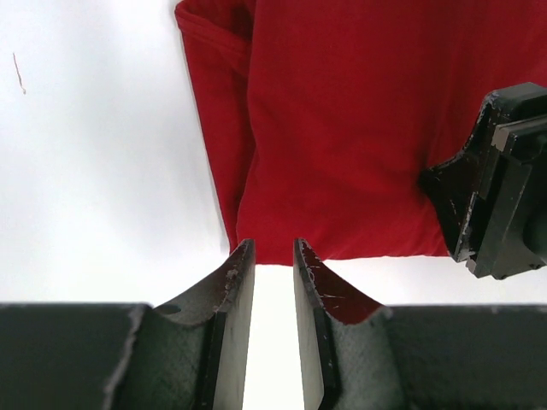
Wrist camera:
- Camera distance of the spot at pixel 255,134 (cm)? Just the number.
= 20.5
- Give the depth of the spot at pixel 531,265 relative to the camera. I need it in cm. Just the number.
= 16.4
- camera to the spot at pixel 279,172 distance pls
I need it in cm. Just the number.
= 21.2
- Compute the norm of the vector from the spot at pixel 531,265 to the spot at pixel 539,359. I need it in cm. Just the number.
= 17.4
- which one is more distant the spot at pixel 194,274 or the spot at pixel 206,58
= spot at pixel 194,274
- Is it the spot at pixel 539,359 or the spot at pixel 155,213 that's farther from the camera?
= spot at pixel 155,213
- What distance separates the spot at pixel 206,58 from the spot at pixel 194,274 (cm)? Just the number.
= 16.0
